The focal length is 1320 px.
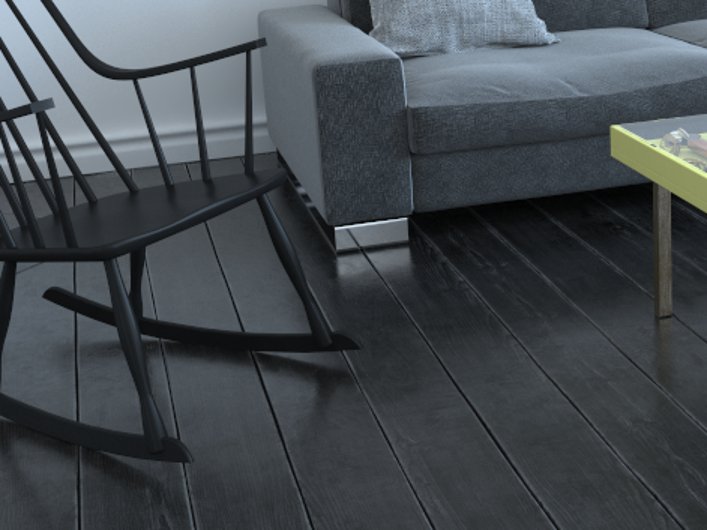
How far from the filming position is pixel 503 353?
2629 millimetres

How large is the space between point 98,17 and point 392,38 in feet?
3.40

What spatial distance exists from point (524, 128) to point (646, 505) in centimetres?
141

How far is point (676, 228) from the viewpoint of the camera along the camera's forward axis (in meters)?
3.28

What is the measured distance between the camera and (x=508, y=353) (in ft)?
8.62

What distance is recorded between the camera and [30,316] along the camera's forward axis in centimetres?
307

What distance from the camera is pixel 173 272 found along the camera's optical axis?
3276 mm

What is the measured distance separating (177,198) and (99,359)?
46 cm

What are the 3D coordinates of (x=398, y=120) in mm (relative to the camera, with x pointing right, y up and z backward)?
(111, 352, -3215)

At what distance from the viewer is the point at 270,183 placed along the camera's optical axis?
251 centimetres

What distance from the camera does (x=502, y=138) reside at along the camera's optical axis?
326cm

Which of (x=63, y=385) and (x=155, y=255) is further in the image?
(x=155, y=255)

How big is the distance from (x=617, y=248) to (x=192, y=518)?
1413mm

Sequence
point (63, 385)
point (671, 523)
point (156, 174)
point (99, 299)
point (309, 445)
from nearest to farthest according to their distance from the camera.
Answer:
point (671, 523) < point (309, 445) < point (63, 385) < point (99, 299) < point (156, 174)

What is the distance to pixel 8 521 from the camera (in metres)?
2.17

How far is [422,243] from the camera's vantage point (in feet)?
10.9

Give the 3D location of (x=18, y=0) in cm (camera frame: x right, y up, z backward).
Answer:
(-101, 80, -407)

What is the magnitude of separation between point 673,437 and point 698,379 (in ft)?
0.80

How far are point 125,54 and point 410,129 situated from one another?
133 centimetres

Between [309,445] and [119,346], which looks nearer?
[309,445]

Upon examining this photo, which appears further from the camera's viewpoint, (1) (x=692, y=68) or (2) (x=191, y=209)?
(1) (x=692, y=68)

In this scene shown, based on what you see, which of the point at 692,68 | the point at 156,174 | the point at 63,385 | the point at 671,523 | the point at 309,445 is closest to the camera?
the point at 671,523

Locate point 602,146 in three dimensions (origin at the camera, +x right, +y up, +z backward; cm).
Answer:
(64, 30, -334)
